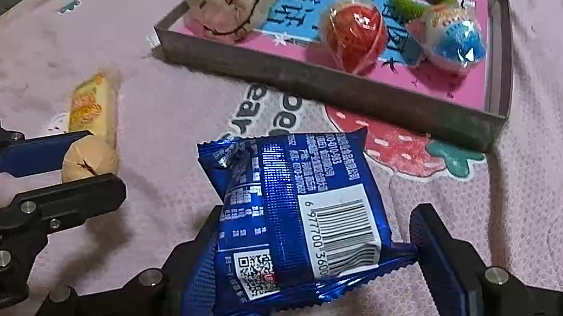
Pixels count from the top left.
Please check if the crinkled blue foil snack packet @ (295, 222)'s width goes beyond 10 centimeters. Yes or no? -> no
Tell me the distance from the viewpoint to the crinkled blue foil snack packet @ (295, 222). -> 9.8 centimeters
